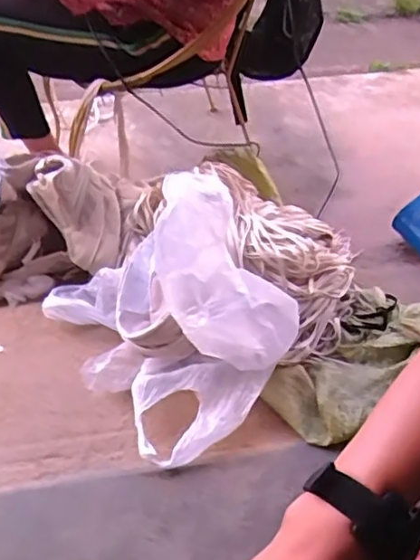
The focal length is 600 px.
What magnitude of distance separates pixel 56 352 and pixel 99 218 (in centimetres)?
25.5

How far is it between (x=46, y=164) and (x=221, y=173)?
1.022 feet

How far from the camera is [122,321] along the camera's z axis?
1.019 meters

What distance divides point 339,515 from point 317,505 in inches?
0.65

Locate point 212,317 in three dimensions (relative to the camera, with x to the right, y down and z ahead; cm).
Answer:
(0.4, 5.5, 87.1)

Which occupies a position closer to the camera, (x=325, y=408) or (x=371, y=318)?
(x=325, y=408)

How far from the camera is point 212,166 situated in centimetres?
111.1

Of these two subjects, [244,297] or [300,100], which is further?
[300,100]

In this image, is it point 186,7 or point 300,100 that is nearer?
point 186,7

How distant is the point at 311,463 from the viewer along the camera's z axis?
906mm

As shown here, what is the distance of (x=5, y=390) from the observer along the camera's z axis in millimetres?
1022

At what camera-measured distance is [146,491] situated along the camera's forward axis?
88.7 centimetres

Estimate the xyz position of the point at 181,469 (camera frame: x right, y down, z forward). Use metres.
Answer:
(-0.044, 0.292, 0.905)

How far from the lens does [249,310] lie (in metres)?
0.875

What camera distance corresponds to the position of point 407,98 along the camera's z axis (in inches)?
62.16

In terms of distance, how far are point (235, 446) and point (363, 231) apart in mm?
592

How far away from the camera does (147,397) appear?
953mm

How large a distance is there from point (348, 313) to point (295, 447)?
26.1 cm

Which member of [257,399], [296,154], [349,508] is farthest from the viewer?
[296,154]

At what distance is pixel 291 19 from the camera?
3.617ft

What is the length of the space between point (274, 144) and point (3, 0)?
26.96 inches

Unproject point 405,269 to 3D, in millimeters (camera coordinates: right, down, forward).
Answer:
(389, -21, 1182)

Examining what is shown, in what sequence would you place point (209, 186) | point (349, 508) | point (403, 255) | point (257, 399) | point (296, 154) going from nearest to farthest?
point (349, 508)
point (209, 186)
point (257, 399)
point (403, 255)
point (296, 154)
